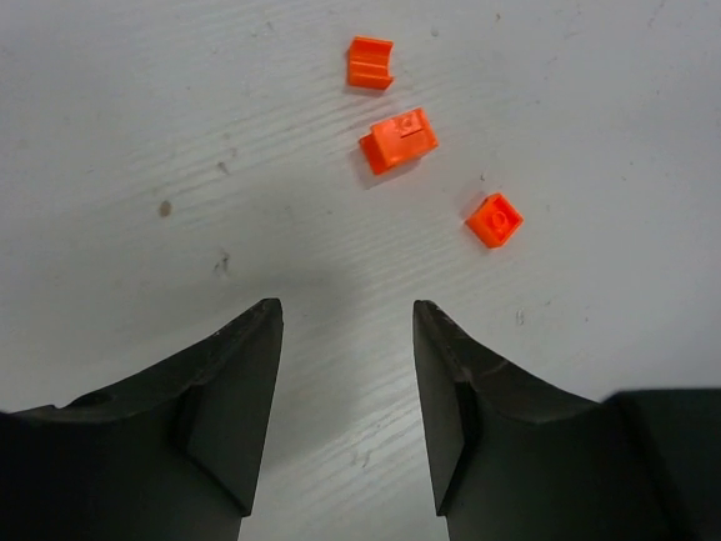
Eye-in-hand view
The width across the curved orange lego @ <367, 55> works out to 1.6 centimeters.
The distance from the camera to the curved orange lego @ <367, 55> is 18.9 centimeters.
